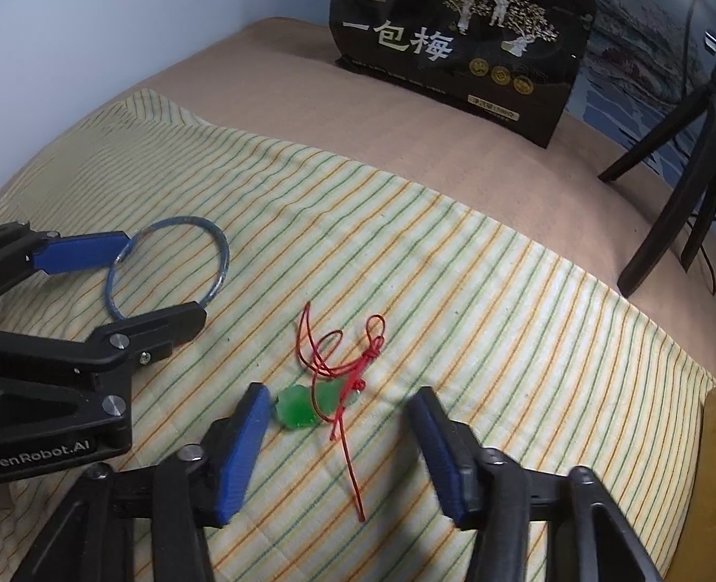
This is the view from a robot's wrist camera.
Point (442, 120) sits 23.6 centimetres from the camera.
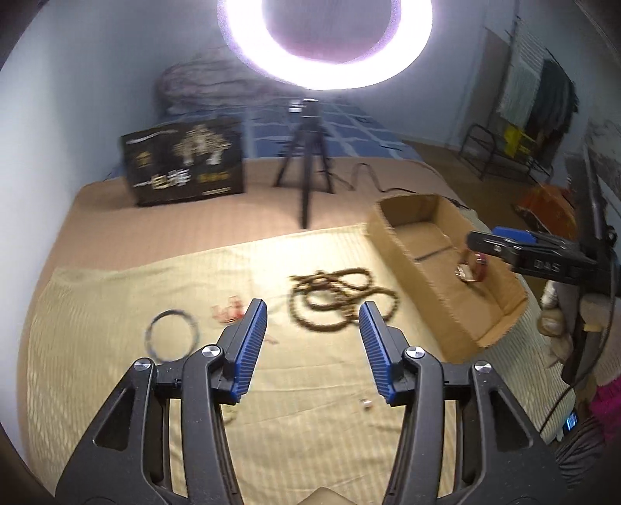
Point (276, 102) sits 94.9 centimetres from the camera.
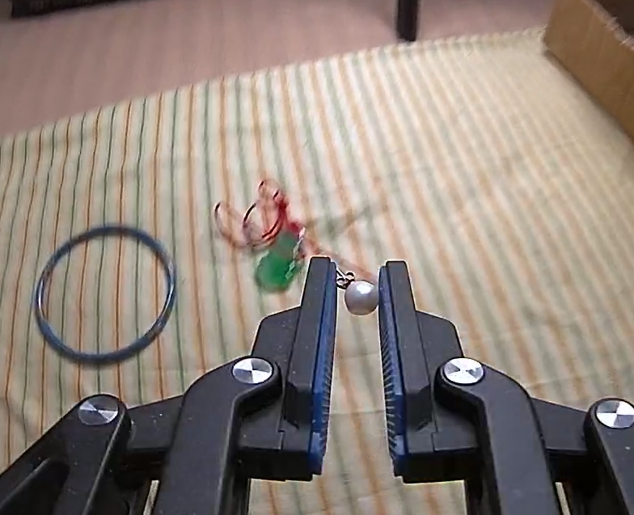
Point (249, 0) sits 34.6 centimetres from the camera.
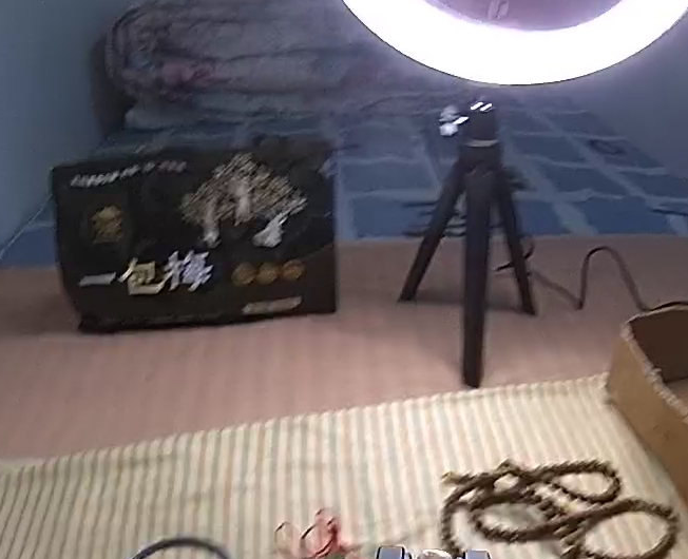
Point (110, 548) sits 33.5 centimetres from the camera.
